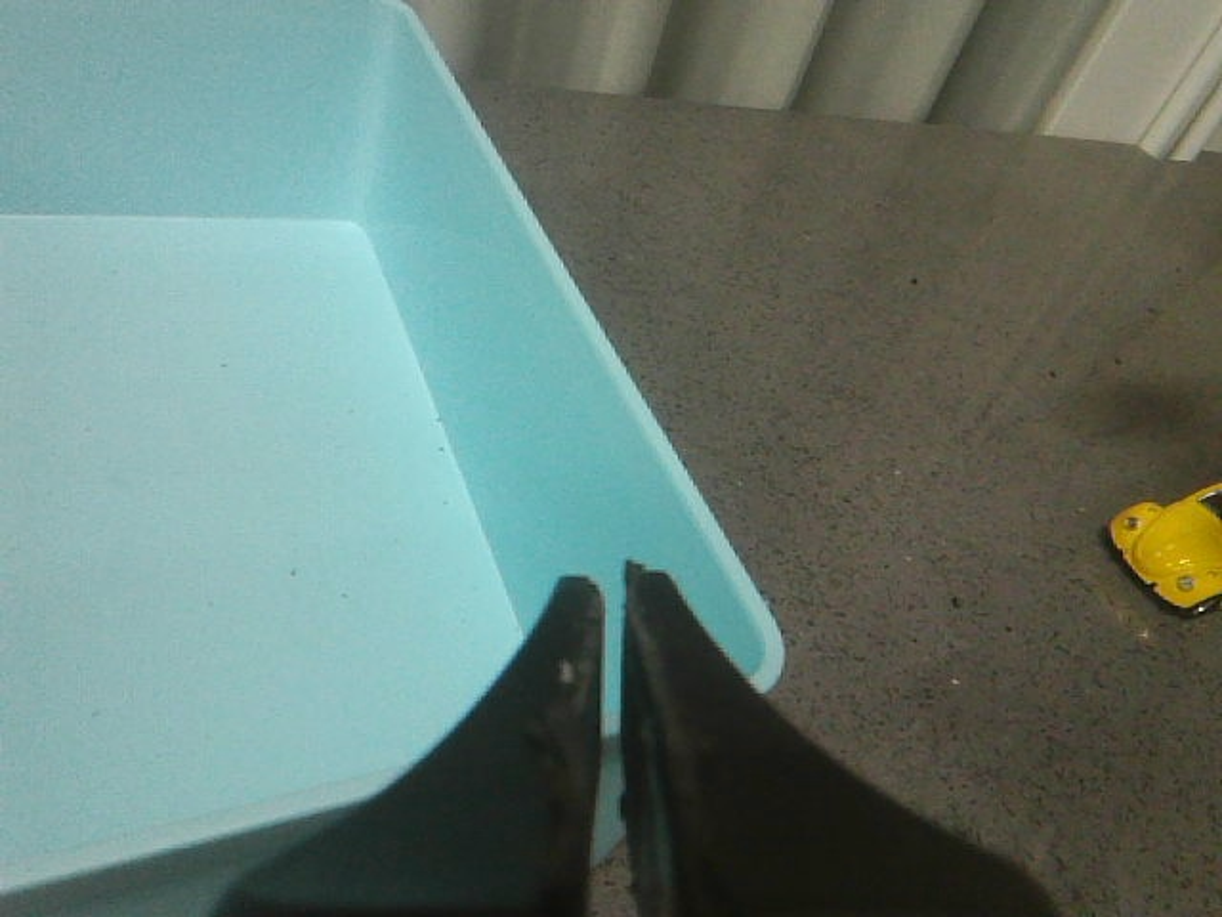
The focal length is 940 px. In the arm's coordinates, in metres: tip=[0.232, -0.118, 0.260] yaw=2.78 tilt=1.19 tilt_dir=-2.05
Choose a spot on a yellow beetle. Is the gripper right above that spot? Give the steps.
Yellow beetle: at (1169, 543)
Spot straight below the gripper: below the picture
Error right in the picture ≈ 0.282 m
Error up in the picture ≈ 0.188 m
Picture right, in the arm's axes = (cos(yaw), sin(yaw)) = (cos(2.78), sin(2.78)) = (-0.935, 0.354)
Picture up, in the arm's axes = (-sin(yaw), cos(yaw)) = (-0.354, -0.935)
Move = error right × picture right + error up × picture up = 0.282 × (-0.935, 0.354) + 0.188 × (-0.354, -0.935) = (-0.330, -0.076) m
Target = tip + move = (0.232, -0.118) + (-0.330, -0.076) = (-0.098, -0.194) m
Length of the move = √((-0.330)² + (-0.076)²) = 0.339 m
Lined up (within 0.02 m)? 0.339 ≥ 0.02, so no
